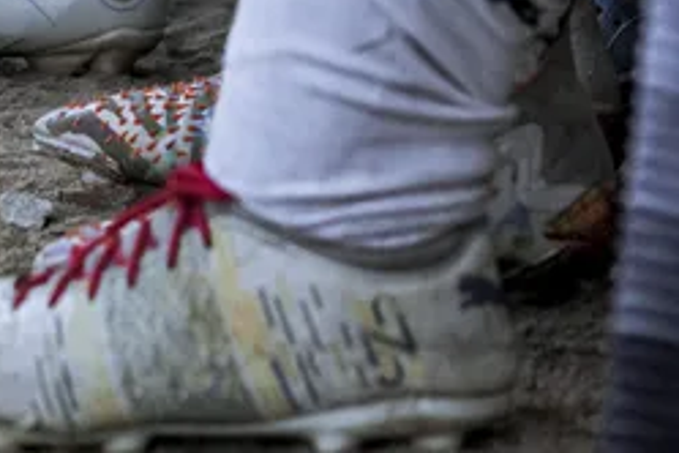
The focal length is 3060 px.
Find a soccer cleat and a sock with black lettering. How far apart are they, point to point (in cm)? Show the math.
Soccer cleat: pixel (522, 178), depth: about 126.1 cm
Sock with black lettering: pixel (385, 9), depth: about 111.9 cm
Difference in the image plane: about 10.1 cm
Depth difference = 126.1 - 111.9 = 14.2 cm
Distance = sqrt(difference in the image plane^2 + depth difference^2) = sqrt(10.1^2 + 14.2^2) = 17.4 cm
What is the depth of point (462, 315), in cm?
114.2
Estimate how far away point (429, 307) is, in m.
1.141
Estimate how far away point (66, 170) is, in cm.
141.8
